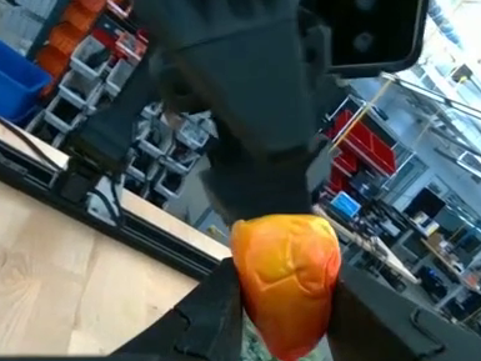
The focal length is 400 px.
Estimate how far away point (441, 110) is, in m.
5.477
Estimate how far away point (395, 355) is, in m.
0.063
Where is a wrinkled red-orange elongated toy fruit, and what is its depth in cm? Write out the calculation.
Location: (284, 245)
Edges: (278, 216), (306, 354)
Apparent span = √((306 - 278)² + (354 - 216)²) = 141 px
Physical span ≈ 3.3 cm
Distance from the camera = focal length · physical span / apparent span = 400 · 3.3 / 141 = 9.4 cm
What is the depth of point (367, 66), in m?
0.184
